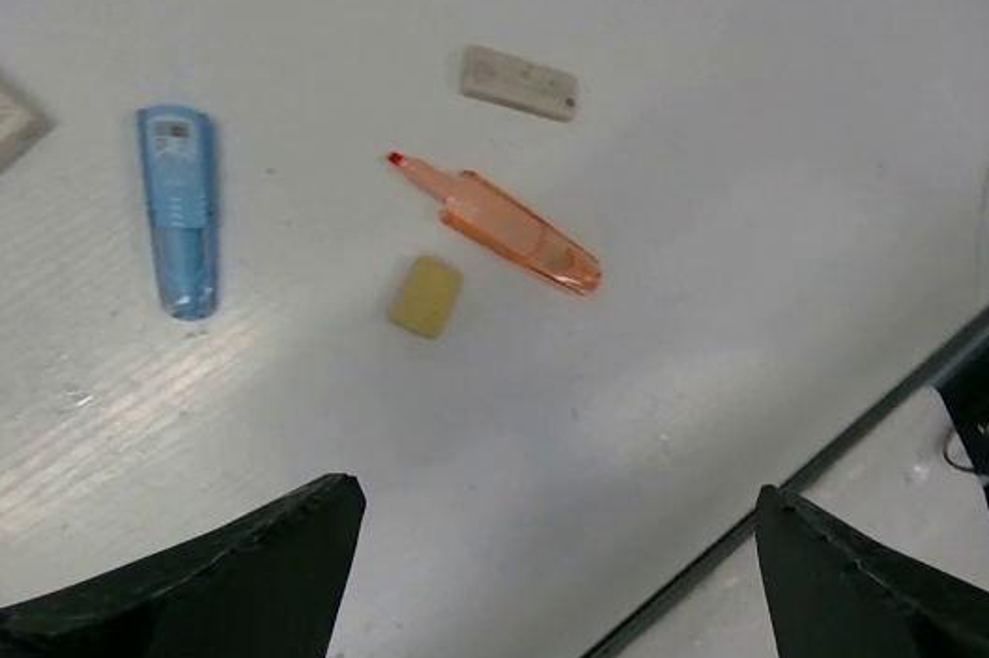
The longest side of the blue marker is approximately 86 mm.
The camera is separated from the blue marker by 292 mm.
